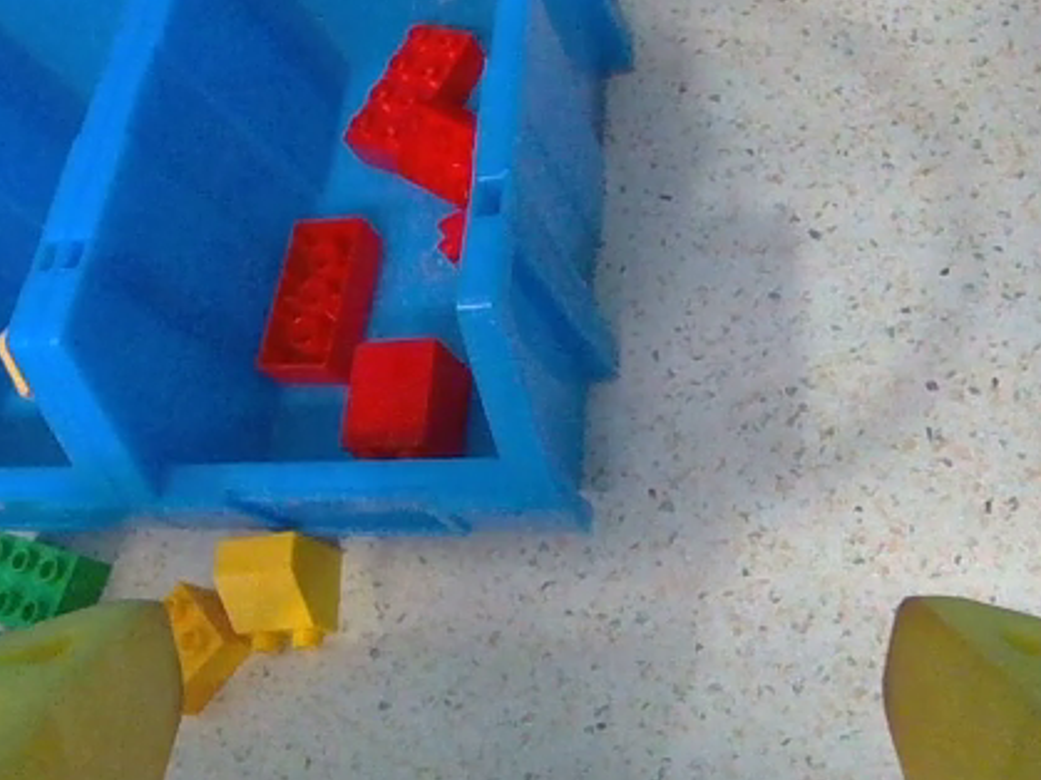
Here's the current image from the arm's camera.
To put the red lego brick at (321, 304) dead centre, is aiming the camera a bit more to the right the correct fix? no
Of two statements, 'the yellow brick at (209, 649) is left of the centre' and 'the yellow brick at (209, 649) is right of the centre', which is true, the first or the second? the first
